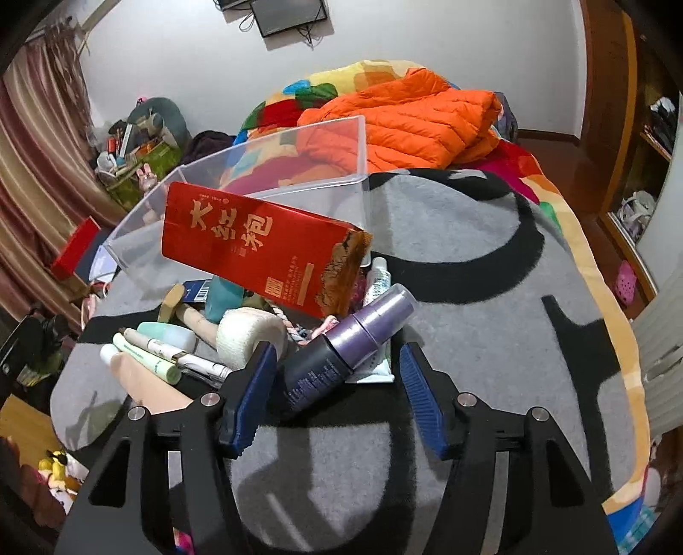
The z-distance from the camera to the spot at pixel (502,102) is 1.065 meters.
The spot at pixel (465,316) sits 0.148 meters from the camera.
A string stretched from the spot at pixel (279,286) to the spot at pixel (533,134) would measure 2.326 meters.
The spot at pixel (126,249) sits 0.195 meters from the camera.
The spot at pixel (533,134) has a depth from the camera of 1.381 meters.
